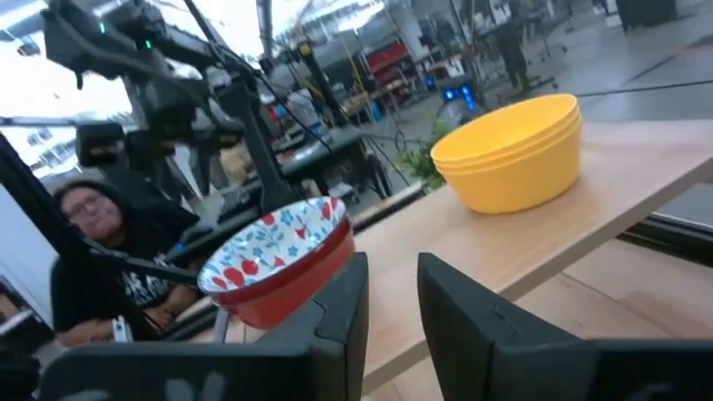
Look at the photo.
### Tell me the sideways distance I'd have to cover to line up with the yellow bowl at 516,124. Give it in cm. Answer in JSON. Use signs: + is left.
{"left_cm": -14.1}

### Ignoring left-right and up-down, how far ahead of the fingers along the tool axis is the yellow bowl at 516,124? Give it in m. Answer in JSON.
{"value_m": 0.253}

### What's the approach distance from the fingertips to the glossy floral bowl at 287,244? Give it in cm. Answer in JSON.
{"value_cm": 19.6}

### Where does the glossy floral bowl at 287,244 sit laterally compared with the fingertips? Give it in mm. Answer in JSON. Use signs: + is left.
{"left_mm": 74}

